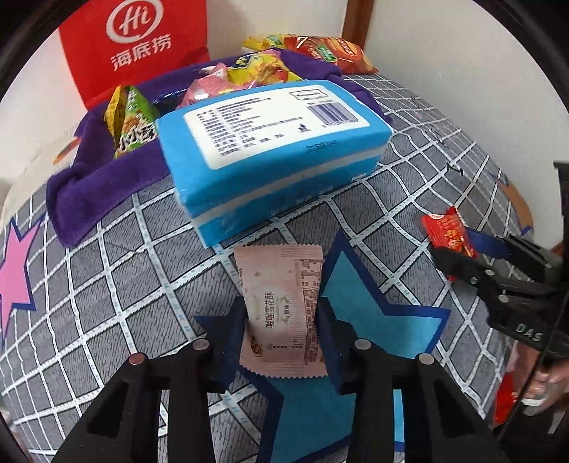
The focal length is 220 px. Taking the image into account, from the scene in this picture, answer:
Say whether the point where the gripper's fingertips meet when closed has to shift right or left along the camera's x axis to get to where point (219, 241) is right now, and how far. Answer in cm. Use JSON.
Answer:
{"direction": "left", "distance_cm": 3.9}

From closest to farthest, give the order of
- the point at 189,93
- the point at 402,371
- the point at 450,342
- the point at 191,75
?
the point at 402,371, the point at 450,342, the point at 189,93, the point at 191,75

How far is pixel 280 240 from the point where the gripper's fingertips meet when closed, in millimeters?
40

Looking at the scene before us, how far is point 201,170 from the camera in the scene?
9.6 centimetres

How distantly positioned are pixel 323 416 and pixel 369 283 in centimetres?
8.8

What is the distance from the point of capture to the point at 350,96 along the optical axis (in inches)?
5.61

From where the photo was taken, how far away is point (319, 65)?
23.3 centimetres

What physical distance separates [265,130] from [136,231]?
0.385 ft

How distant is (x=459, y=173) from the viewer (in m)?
0.201

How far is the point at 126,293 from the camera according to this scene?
11.8 centimetres

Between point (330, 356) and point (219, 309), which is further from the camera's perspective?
point (219, 309)

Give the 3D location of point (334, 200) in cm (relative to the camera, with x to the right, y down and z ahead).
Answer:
(4.1, -3.5, 15.8)

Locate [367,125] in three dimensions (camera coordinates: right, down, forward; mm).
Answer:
(61, -84, 126)

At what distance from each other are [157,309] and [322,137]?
14.3 centimetres

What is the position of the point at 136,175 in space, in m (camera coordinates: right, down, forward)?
(-0.116, -0.058, 0.142)

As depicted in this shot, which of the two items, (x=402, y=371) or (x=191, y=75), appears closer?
(x=402, y=371)

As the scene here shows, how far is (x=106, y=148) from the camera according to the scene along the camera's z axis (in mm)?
167

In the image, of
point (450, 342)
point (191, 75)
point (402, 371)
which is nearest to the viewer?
point (402, 371)

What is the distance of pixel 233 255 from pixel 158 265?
0.172ft

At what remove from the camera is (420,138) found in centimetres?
22.4

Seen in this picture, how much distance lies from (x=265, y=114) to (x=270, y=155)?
0.038 metres

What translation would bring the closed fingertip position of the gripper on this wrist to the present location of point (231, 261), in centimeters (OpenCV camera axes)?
(-3.0, -2.6, 0.4)

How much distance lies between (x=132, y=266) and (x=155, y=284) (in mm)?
25

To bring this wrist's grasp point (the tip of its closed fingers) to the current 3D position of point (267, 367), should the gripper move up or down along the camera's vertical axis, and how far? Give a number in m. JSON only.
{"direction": "down", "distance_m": 0.030}

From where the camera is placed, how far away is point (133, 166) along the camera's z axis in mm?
134

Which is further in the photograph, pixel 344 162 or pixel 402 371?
pixel 344 162

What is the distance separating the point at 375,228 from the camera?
155 millimetres
